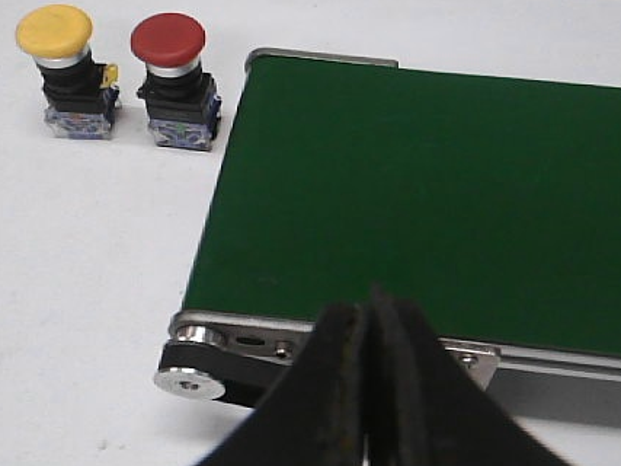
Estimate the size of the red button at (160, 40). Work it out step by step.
Real size ≈ 3.7 cm
Edges: (131, 40), (205, 40)
Apparent size = 205 - 131 = 74 px
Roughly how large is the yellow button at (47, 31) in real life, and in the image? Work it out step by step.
Real size ≈ 3.7 cm
Edges: (16, 31), (90, 31)
Apparent size = 90 - 16 = 74 px
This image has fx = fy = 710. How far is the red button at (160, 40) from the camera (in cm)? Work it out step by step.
Depth = focal length · real size / apparent size = 710 · 3.7 / 74 = 35.5 cm
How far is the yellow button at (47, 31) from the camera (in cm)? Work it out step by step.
Depth = focal length · real size / apparent size = 710 · 3.7 / 74 = 35.5 cm
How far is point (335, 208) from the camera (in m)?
0.319
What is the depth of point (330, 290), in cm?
29.3
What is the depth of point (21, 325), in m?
0.352
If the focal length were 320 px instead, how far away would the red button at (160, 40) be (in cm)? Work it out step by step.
Depth = focal length · real size / apparent size = 320 · 3.7 / 74 = 16.0 cm
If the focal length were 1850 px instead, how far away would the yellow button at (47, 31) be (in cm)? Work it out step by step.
Depth = focal length · real size / apparent size = 1850 · 3.7 / 74 = 92.5 cm
